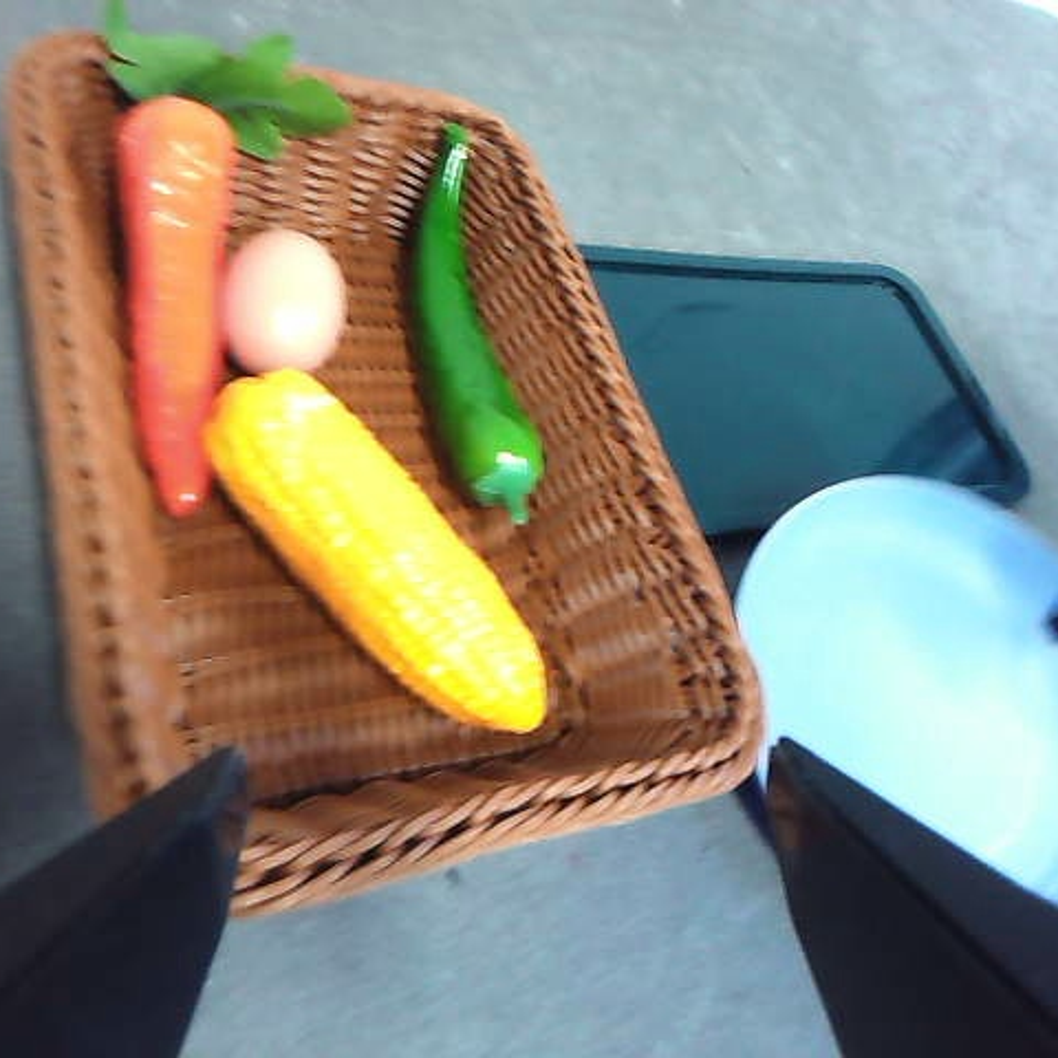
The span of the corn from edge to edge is 0.045 m.
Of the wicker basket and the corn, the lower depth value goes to the wicker basket.
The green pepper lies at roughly 0.373 m from the camera.
